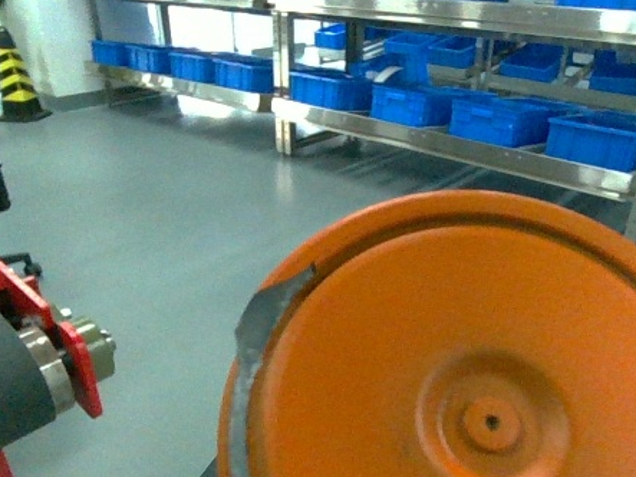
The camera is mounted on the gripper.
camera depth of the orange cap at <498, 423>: 7.2 cm
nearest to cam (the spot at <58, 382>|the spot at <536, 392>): The spot at <536, 392>
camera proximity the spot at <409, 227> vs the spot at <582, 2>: The spot at <409, 227>
